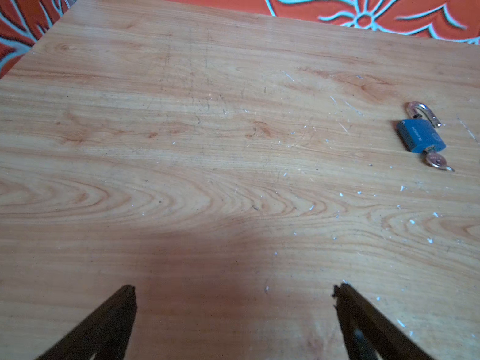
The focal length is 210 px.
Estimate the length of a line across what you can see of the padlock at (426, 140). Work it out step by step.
Real size ≈ 8.7 cm
Endpoints: (407, 107), (443, 169)
Size in pixels = √((443 - 407)² + (169 - 107)²) = 72 px
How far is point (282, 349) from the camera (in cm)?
13.2
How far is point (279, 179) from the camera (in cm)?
19.4
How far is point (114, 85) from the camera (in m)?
0.238
